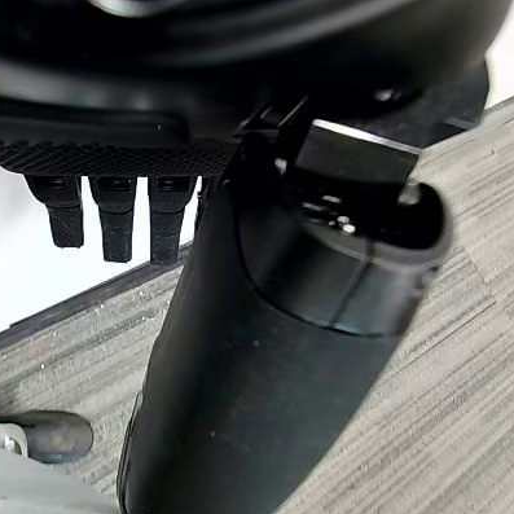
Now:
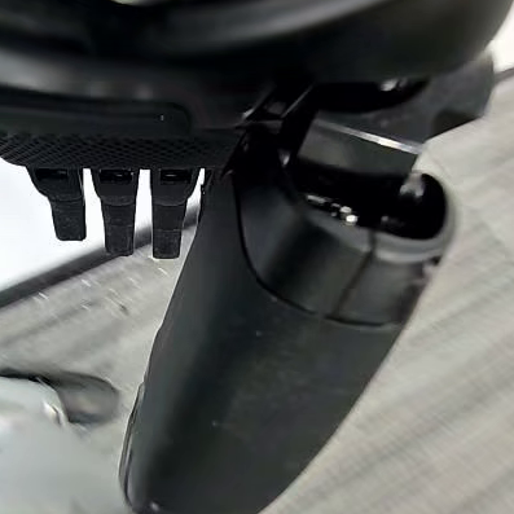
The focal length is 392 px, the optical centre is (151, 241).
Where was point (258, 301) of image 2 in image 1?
on the gripper
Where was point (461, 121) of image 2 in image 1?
on the gripper
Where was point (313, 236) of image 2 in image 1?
on the gripper
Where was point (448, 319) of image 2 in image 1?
[439, 325]
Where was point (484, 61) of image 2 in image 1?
on the gripper
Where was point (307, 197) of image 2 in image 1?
on the gripper
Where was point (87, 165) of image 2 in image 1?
on the gripper
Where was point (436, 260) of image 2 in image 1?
on the gripper
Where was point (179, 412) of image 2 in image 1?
on the gripper
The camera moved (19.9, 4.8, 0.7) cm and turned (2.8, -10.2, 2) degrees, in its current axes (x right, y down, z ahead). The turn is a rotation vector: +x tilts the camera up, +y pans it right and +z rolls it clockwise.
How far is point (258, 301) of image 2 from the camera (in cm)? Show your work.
Same point in image 1: it moves with the camera, so can't triangulate
Depth by eye ≈ 6.7 cm
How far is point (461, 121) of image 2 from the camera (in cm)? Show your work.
Same point in image 1: it moves with the camera, so can't triangulate
Depth by eye ≈ 5.4 cm
